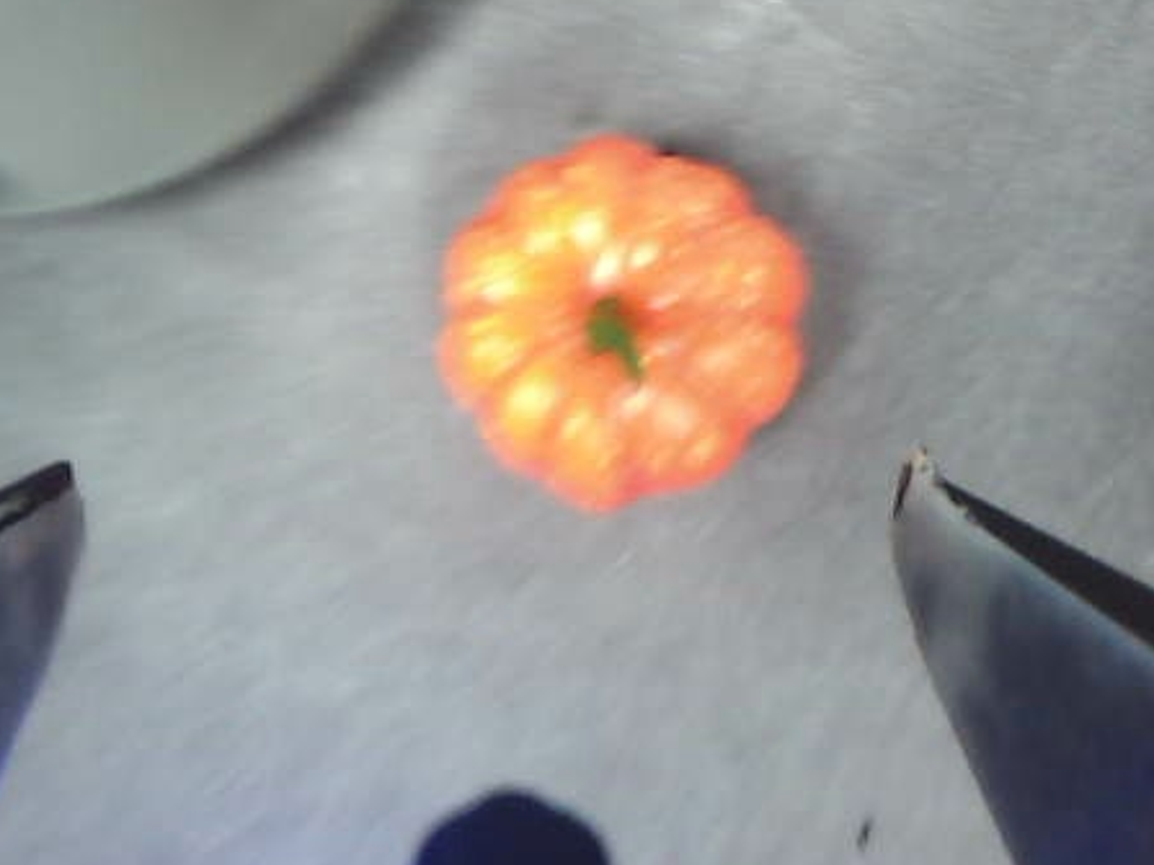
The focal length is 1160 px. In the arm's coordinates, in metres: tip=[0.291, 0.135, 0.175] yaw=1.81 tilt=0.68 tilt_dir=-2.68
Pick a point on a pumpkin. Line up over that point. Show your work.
Pumpkin: at (626, 316)
Spot straight below the gripper: (603, 559)
Gap right in the picture ≈ 0.010 m
Gap up in the picture ≈ 0.049 m
Picture right, in the arm's axes = (cos(yaw), sin(yaw)) = (cos(1.81), sin(1.81)) = (-0.237, 0.972)
Picture up, in the arm's axes = (-sin(yaw), cos(yaw)) = (-0.972, -0.237)
Move = gap right · picture right + gap up · picture up = 0.010 · (-0.237, 0.972) + 0.049 · (-0.972, -0.237) = (-0.050, -0.002) m
New position = tip + move = (0.291, 0.135) + (-0.050, -0.002) = (0.241, 0.133) m
Distance to move = √((-0.050)² + (-0.002)²) = 0.050 m
Lined up already (within 0.02 m)? 0.050 ≥ 0.02, so no
